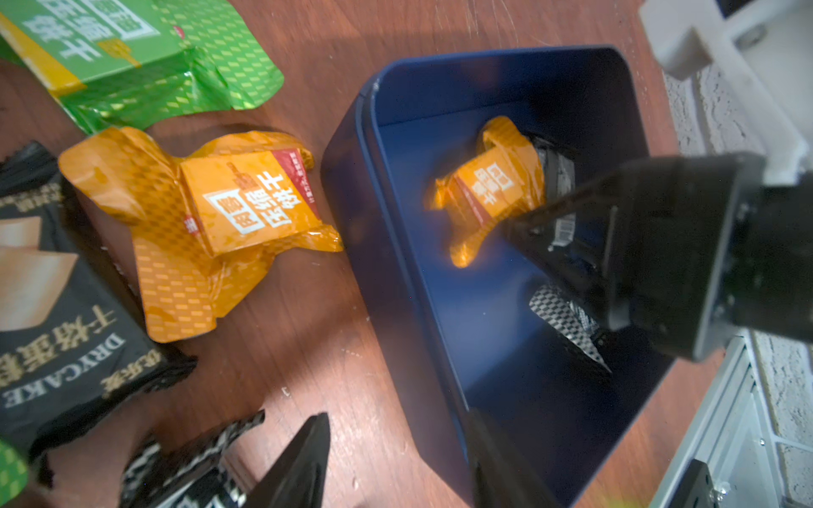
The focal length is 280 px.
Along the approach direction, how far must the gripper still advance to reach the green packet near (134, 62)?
5.0 centimetres
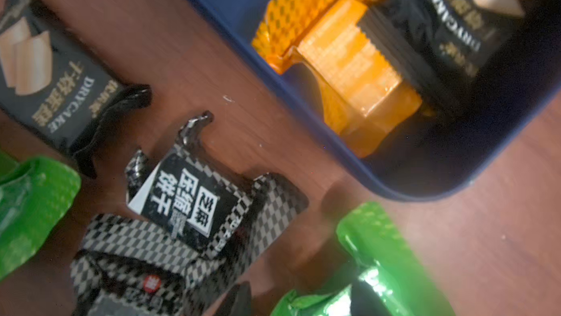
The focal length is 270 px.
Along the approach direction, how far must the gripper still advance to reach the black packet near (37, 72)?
6.1 centimetres
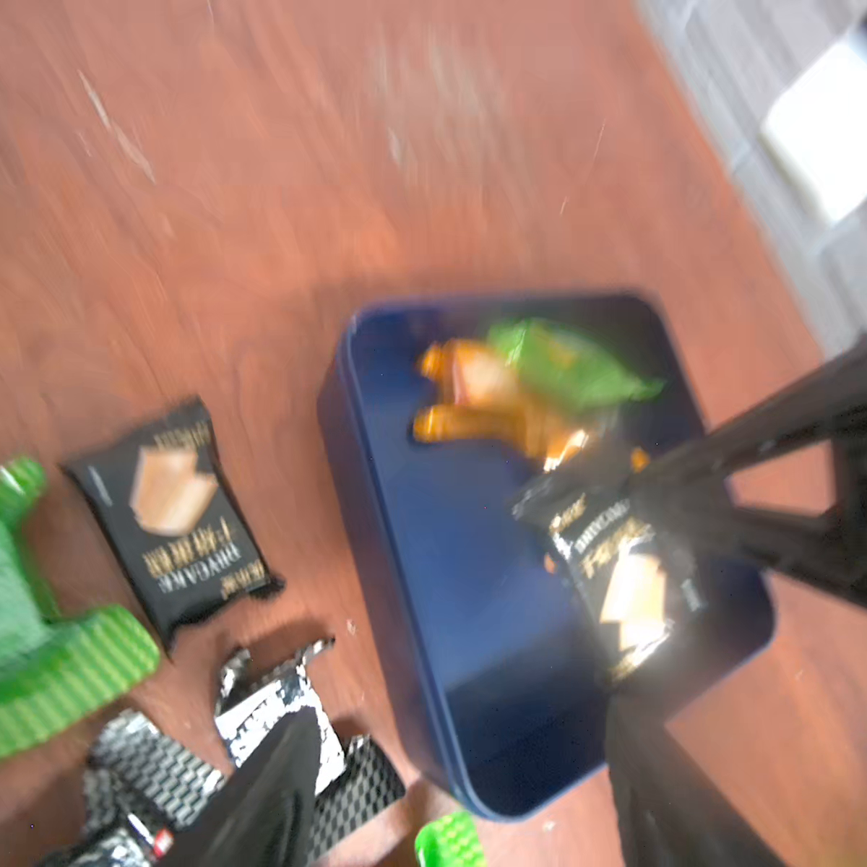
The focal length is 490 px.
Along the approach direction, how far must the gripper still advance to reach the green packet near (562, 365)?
18.7 centimetres
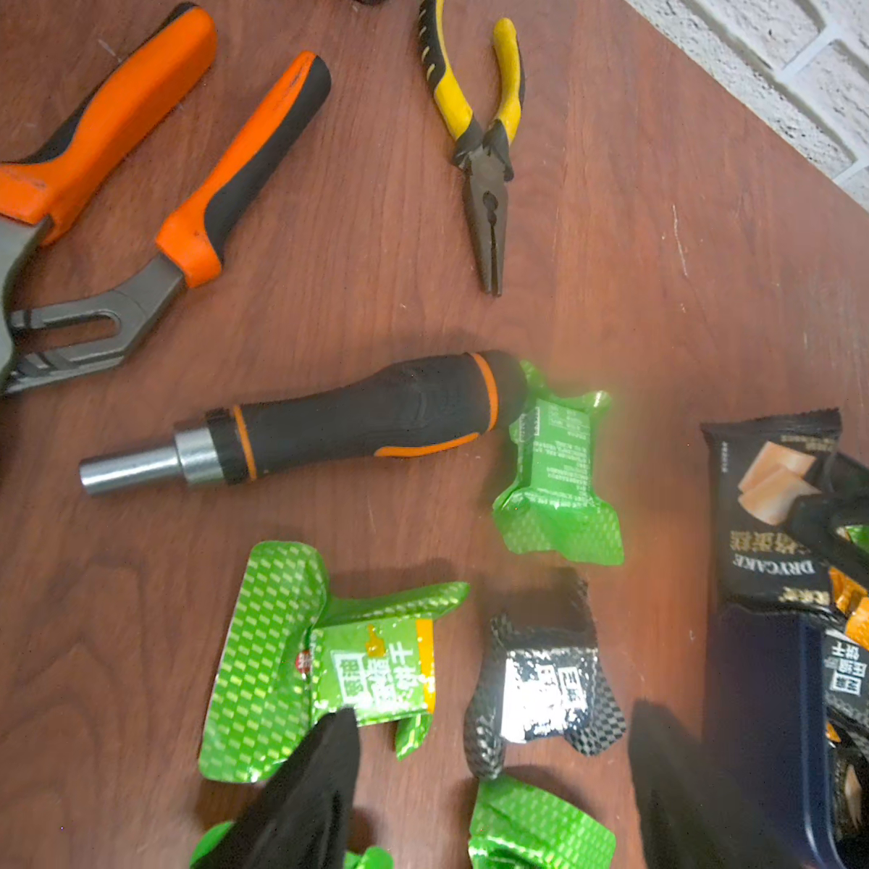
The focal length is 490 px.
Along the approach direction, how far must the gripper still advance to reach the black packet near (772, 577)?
9.4 centimetres
